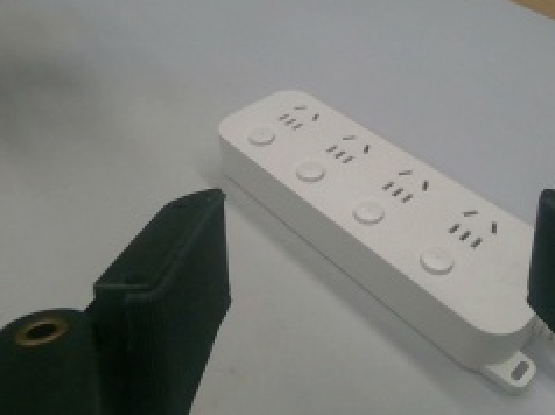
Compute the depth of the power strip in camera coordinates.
approx. 23.9 centimetres
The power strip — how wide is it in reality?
approx. 7.1 centimetres
